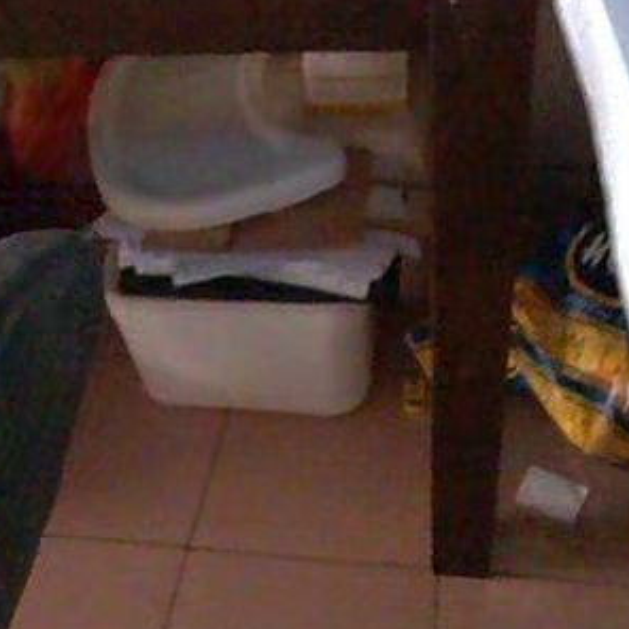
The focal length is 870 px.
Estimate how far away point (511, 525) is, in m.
0.896
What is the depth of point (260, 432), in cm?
101.2
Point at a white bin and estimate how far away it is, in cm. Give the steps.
Position in the image: (277, 358)
Edges: (118, 323), (370, 373)
Apparent span = √((370 − 118)² + (373 − 323)²) = 257 px
Real span ≈ 28.8 cm
Depth = focal length × real span ÷ apparent span = 870 × 28.8 ÷ 257 = 97.5 cm
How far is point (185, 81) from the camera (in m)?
1.093
